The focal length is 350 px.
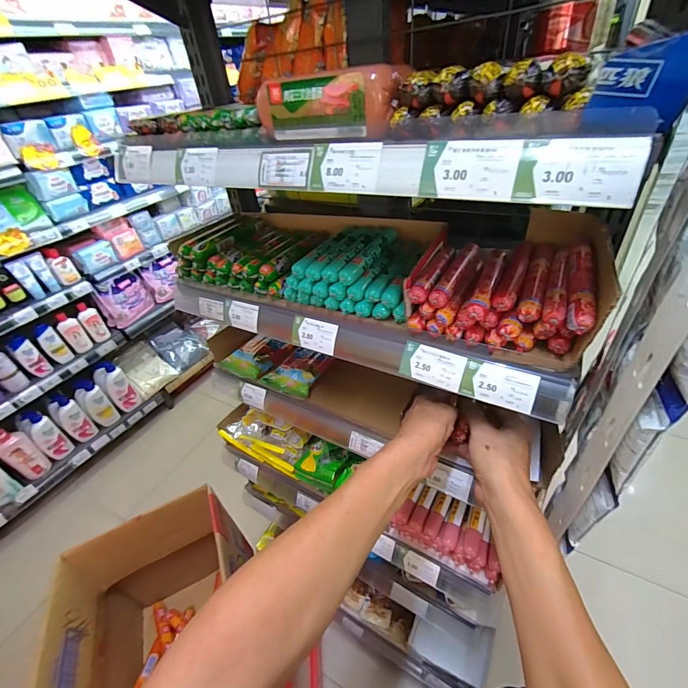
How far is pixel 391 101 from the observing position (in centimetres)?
30.0

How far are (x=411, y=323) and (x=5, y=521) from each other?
148.7cm

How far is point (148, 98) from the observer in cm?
134.9

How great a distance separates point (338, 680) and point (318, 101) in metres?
1.155

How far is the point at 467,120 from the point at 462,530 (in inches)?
22.00

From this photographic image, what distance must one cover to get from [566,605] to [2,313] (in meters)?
1.526

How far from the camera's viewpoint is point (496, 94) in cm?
25.2

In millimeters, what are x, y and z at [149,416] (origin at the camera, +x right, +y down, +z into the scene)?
(-849, 317, 1532)

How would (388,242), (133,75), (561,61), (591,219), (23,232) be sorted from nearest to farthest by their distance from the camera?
(561,61) < (591,219) < (388,242) < (23,232) < (133,75)

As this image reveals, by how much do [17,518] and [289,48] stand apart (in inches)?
61.32

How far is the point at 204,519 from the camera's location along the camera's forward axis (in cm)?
68.1

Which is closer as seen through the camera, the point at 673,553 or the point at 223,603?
the point at 223,603

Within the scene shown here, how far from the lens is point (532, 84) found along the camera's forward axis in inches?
9.47

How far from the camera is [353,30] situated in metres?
0.461

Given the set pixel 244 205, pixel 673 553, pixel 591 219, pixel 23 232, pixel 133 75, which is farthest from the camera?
pixel 133 75

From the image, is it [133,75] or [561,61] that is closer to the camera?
[561,61]

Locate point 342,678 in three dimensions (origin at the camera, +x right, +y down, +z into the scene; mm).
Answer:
(-4, 805, 846)

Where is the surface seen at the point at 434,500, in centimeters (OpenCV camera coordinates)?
(15.3, 26.4, 59.4)

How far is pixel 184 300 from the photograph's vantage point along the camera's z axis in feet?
2.004

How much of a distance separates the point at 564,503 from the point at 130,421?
1536mm

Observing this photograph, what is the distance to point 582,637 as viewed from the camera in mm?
276

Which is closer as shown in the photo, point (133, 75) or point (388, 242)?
point (388, 242)

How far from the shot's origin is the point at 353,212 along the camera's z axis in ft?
1.977
